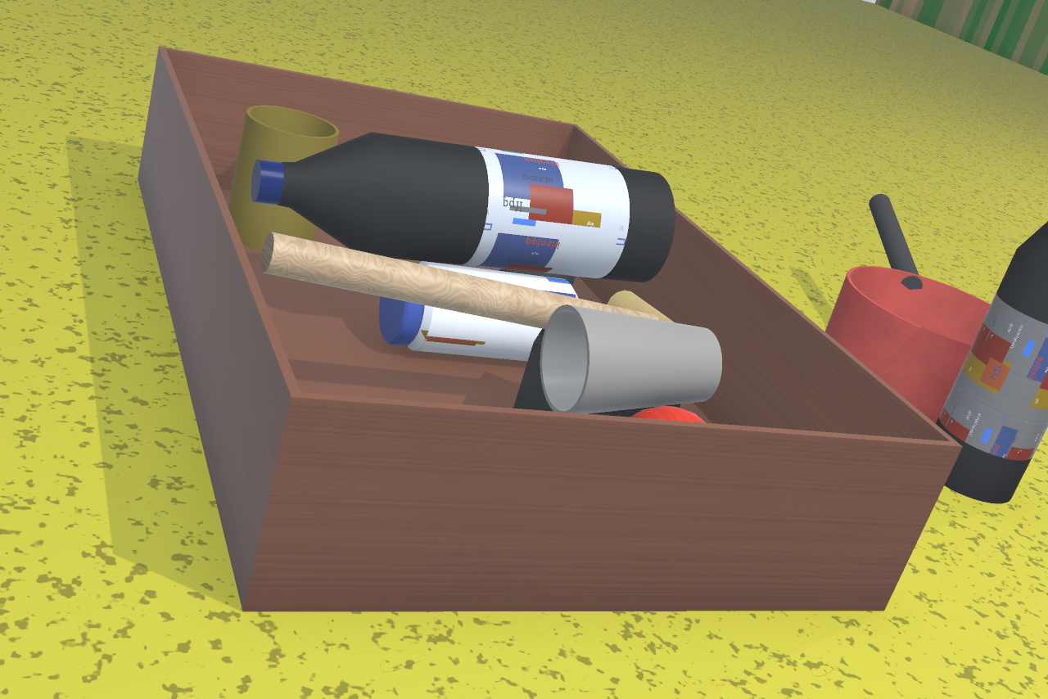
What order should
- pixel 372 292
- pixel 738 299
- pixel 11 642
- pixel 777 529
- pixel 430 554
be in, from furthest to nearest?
pixel 738 299
pixel 372 292
pixel 777 529
pixel 430 554
pixel 11 642

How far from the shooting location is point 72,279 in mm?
873

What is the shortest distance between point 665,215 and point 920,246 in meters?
0.856

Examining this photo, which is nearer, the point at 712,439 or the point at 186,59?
the point at 712,439

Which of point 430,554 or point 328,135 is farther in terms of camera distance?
point 328,135

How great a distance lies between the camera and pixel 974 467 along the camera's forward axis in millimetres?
953

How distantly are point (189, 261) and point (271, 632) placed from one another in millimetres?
314

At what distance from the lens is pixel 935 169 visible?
226.4 centimetres

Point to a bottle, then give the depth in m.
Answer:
(479, 206), 0.875 m

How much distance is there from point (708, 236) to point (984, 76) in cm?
359.0

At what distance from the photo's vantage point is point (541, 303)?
0.813 meters

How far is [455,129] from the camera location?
116.5cm

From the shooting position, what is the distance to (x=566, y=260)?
92.3 cm

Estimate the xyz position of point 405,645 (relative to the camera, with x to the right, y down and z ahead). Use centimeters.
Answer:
(-5.8, 14.6, 60.9)

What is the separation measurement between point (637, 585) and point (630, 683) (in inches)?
2.58

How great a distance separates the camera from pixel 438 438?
59.0 cm

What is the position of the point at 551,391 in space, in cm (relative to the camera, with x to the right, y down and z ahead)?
(1.7, 2.6, 77.5)

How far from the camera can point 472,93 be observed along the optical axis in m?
1.767
